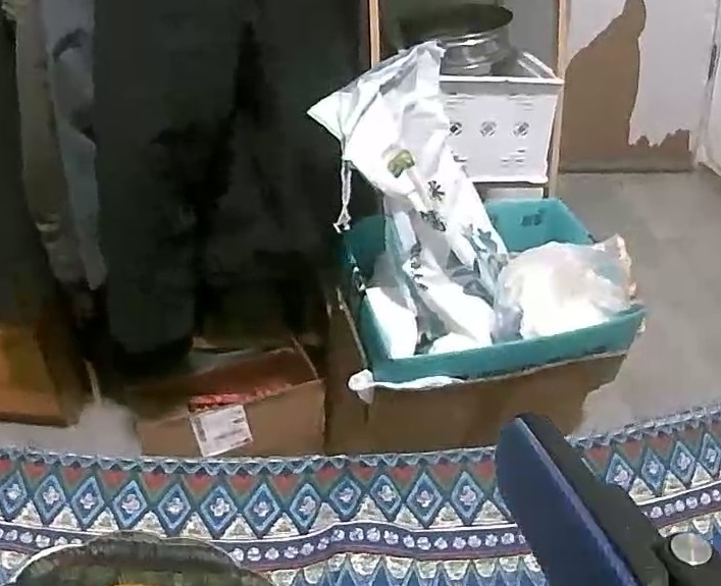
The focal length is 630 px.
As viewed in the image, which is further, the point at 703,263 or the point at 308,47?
the point at 703,263

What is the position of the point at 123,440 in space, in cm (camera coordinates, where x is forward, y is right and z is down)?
(94.9, -37.5, 24.8)

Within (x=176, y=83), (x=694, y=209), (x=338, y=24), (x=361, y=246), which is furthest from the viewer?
(x=694, y=209)

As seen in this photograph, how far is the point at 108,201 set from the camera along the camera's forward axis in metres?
0.598

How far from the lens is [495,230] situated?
847 mm

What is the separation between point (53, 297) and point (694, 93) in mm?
1928

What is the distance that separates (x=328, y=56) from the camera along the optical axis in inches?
26.99

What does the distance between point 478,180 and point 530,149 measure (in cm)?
9.3

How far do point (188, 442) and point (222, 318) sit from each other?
25.8 centimetres

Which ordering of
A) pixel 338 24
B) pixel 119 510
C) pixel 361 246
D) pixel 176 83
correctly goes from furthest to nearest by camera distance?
pixel 361 246 > pixel 338 24 > pixel 176 83 > pixel 119 510

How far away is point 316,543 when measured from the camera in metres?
0.444

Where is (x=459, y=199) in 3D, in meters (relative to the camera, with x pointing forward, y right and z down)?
(0.802, 0.130, -0.119)

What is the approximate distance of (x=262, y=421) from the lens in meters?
0.855

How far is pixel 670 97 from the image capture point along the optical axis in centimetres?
175.9

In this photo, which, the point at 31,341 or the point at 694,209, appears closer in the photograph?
the point at 31,341

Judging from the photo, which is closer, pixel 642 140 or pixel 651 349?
pixel 651 349

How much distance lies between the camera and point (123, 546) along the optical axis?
1.311ft

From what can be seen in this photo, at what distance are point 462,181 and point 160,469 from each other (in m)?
0.532

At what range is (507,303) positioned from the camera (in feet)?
2.418

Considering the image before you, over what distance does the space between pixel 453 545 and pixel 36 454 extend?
356 mm

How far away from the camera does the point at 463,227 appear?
2.584ft

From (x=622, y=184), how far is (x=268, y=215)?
1.440 meters

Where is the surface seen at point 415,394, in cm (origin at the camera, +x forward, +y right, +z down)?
(68.8, 6.3, 11.2)
